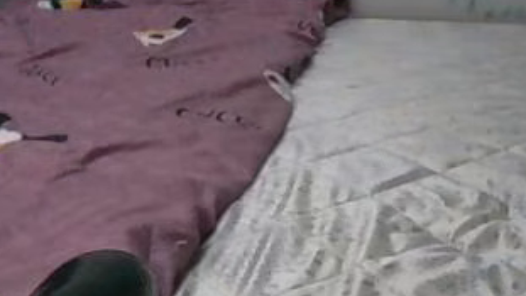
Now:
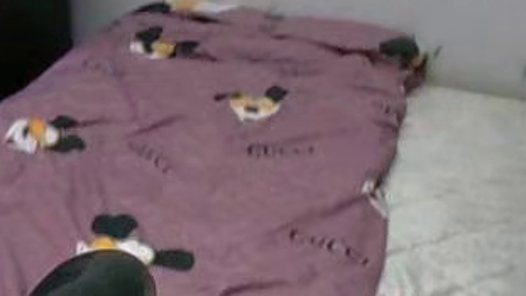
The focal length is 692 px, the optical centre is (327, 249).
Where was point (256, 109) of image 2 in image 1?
[161, 36]
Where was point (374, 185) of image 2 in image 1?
[277, 74]
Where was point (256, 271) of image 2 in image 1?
[131, 138]
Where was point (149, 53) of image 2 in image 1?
[57, 8]
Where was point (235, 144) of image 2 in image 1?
[134, 60]
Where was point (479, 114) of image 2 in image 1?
[404, 33]
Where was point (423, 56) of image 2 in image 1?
out of view
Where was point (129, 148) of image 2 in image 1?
[19, 72]
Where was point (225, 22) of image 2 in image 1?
out of view
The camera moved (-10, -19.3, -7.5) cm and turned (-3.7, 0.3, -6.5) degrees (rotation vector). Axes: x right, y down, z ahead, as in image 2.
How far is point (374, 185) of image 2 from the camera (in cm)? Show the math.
Same point in image 1: (277, 74)
Lens distortion: small
Without the rotation = (277, 74) rotated by (3.7, -0.3, 6.5) degrees = (295, 21)
Disparity in y = 21 - 185 = -164 px
Pixels from centre = 21 - 249 = -228 px
Depth = (focal length · move down - pixels from centre · move ahead) / disparity = (692 · (-19.3) - (-228) · (-7.5)) / (-164) = (-13355.6 - 1710) / (-164) = -15065.6 / (-164) = 91.9 cm
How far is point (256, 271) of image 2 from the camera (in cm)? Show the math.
Same point in image 1: (131, 138)
Lens distortion: small
Without the rotation = (131, 138) rotated by (3.7, -0.3, 6.5) degrees = (141, 69)
Disparity in y = 69 - 271 = -202 px
Pixels from centre = 69 - 249 = -180 px
Depth = (focal length · move down - pixels from centre · move ahead) / disparity = (692 · (-19.3) - (-180) · (-7.5)) / (-202) = (-13355.6 - 1350) / (-202) = -14705.6 / (-202) = 72.8 cm
